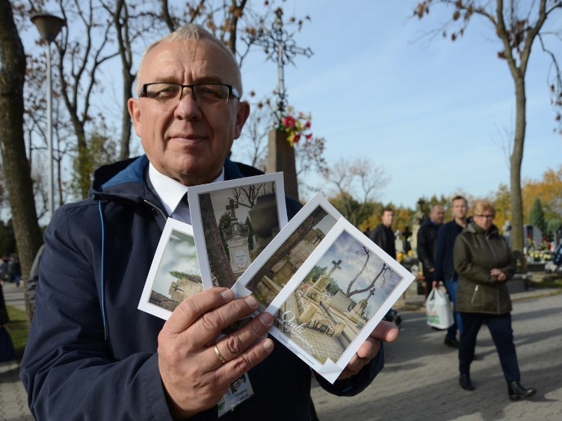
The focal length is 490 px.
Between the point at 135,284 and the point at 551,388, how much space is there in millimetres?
6195

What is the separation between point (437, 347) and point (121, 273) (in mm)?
7589

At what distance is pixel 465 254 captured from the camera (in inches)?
228

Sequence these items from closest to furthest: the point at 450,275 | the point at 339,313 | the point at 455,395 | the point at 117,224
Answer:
the point at 339,313 → the point at 117,224 → the point at 455,395 → the point at 450,275

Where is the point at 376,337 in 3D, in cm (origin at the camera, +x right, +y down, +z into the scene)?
(25, 33, 125)

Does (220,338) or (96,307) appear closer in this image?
(220,338)

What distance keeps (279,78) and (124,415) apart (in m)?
7.65

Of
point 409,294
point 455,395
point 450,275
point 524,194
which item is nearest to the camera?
point 455,395

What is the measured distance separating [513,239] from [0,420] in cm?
1492

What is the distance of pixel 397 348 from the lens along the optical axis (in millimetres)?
8039

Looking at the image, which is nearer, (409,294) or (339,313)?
(339,313)

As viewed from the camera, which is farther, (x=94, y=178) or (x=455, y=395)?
(x=455, y=395)

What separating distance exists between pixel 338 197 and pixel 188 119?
42.2 metres

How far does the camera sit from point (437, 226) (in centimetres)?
860

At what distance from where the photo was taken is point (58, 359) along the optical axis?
1137 mm

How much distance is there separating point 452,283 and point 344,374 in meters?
6.38

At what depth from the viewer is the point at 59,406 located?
109 centimetres

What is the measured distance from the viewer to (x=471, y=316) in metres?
5.77

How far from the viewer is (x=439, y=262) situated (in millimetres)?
7307

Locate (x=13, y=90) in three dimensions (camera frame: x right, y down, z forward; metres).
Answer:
(-4.11, -1.85, 7.51)

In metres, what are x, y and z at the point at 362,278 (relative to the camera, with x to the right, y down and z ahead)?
(0.20, 0.16, 1.18)

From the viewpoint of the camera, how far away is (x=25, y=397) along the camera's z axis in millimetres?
6319

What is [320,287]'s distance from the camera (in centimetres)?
115
